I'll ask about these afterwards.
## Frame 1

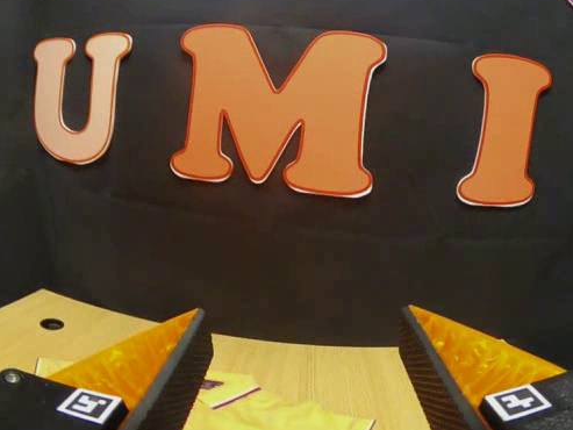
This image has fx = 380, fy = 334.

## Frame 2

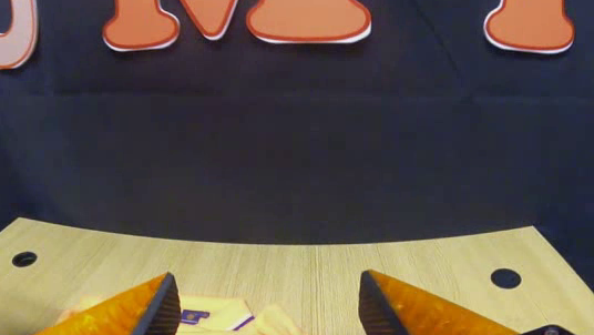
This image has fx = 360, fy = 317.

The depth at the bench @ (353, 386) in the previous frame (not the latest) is 56.5 cm.
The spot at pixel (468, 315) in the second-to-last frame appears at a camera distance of 65.0 cm.
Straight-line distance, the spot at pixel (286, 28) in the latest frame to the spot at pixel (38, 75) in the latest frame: 41.0 cm.
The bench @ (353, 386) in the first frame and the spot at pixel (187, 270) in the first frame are 38.4 cm apart.
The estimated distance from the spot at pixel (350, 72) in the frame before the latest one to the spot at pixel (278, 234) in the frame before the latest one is 32.7 cm.
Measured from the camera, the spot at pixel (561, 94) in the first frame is 49.1 cm away.
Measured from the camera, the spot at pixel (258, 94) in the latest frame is 44.3 cm away.
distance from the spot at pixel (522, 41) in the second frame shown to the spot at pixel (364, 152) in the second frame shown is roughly 28.4 cm
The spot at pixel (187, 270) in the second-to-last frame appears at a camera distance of 69.0 cm.
